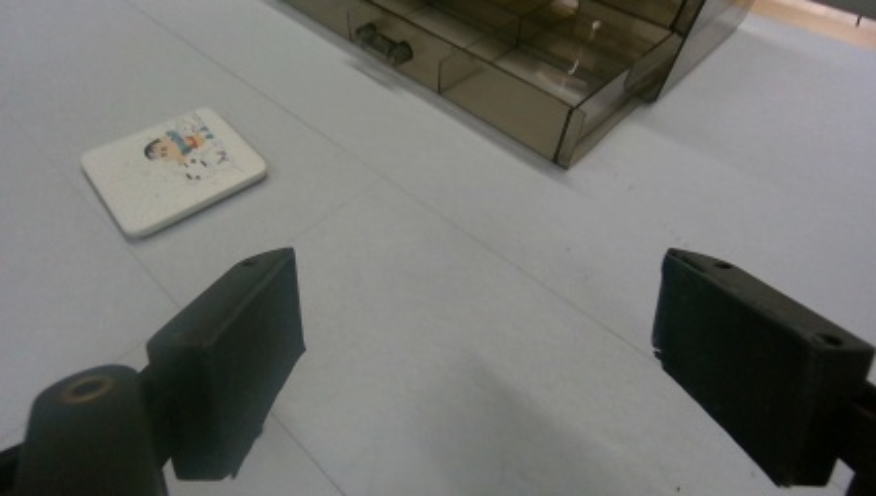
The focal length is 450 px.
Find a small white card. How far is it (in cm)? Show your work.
Location: (166, 170)
Endpoints: (104, 200), (237, 134)
Size in pixels = sqrt((237 - 104)^2 + (200 - 134)^2) = 148 px
Real size: about 5.7 cm
Distance from the camera = focal length * real size / size in pixels = 450 * 5.7 / 148 = 17.3 cm
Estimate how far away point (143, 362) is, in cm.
13.7
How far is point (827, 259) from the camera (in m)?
0.18
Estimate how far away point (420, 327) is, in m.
0.15
